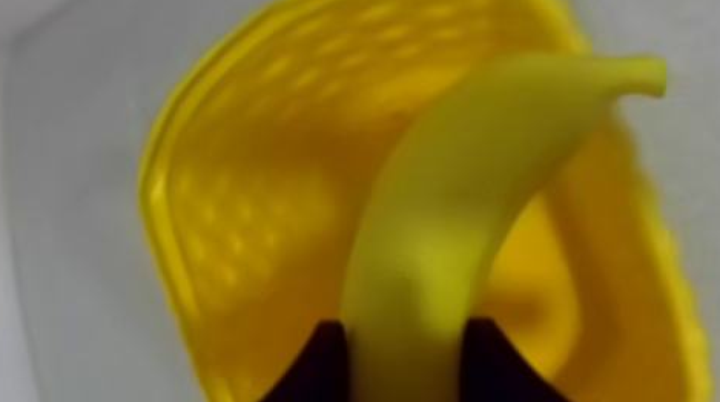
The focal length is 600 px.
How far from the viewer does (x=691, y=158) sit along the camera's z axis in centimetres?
26.4

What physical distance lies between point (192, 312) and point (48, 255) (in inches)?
9.60

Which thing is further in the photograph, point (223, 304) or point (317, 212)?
point (317, 212)

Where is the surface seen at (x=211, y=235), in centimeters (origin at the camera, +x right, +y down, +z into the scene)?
(-6.8, 1.5, 26.6)

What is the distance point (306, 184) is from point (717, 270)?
0.711ft

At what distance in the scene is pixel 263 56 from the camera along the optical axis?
0.783 feet

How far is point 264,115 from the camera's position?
0.907 feet

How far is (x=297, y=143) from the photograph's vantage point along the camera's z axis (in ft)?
0.983

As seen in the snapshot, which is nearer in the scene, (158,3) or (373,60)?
(373,60)

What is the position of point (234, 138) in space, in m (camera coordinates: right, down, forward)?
(-0.059, -0.029, 0.273)

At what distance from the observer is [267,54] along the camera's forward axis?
239 millimetres

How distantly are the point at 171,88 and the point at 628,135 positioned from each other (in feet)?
0.917

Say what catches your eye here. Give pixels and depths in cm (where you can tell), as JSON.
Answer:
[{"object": "curved yellow toy banana", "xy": [452, 227]}, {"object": "yellow basket", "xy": [249, 227], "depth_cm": 28.9}]

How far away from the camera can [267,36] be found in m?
0.227

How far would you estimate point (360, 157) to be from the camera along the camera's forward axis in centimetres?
31.2

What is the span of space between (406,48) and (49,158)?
0.300 m

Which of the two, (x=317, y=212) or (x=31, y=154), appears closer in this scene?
(x=317, y=212)

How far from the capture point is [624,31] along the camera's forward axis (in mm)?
284
